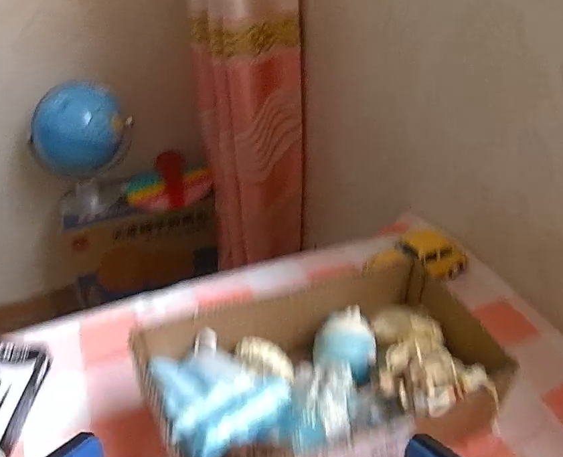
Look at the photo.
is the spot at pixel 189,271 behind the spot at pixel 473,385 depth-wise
Yes.
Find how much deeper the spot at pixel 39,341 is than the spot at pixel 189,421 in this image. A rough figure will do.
About 142 mm.
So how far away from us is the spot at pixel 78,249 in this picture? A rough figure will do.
About 978 mm.
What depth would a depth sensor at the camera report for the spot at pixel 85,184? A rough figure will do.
About 1043 mm.
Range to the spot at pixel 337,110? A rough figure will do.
About 762 mm.
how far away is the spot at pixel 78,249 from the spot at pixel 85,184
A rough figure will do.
About 157 mm.
